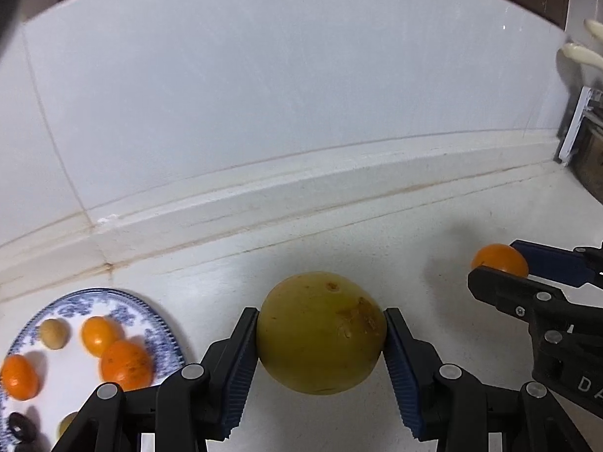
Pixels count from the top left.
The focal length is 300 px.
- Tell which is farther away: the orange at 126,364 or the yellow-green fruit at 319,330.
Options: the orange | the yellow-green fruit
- the orange
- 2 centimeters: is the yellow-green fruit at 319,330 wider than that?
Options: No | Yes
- Yes
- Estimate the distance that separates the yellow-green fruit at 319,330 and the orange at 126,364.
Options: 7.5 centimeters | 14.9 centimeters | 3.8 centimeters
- 14.9 centimeters
